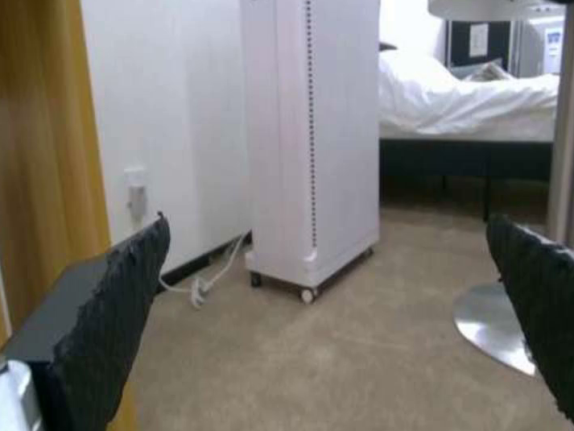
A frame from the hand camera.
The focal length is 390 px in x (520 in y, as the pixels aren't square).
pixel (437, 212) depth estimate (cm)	209
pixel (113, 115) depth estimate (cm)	127
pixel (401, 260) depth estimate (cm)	156
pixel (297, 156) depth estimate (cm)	121
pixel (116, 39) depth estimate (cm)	127
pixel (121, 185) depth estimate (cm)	131
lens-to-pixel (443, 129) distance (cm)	191
